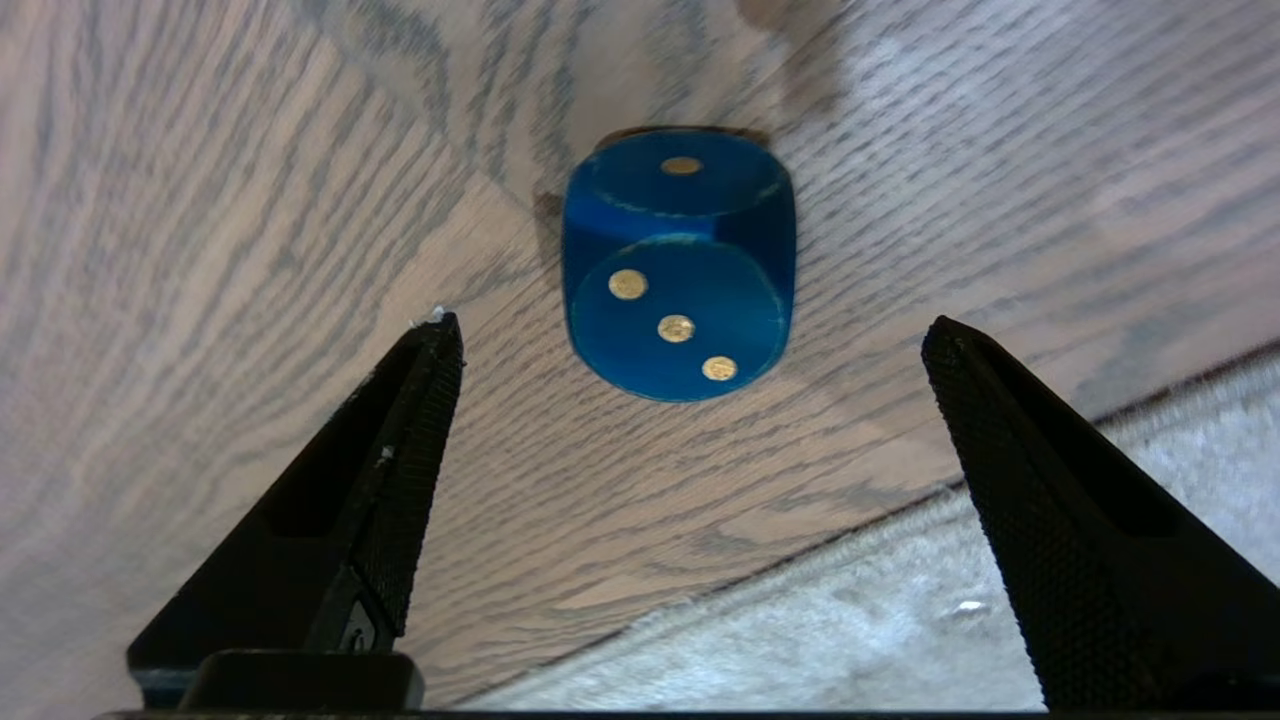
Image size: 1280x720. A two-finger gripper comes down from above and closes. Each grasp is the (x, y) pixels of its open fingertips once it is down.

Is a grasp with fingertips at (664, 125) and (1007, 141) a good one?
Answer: No

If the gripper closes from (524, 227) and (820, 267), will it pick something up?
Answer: Yes

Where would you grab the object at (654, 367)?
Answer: [[524, 238], [823, 260]]

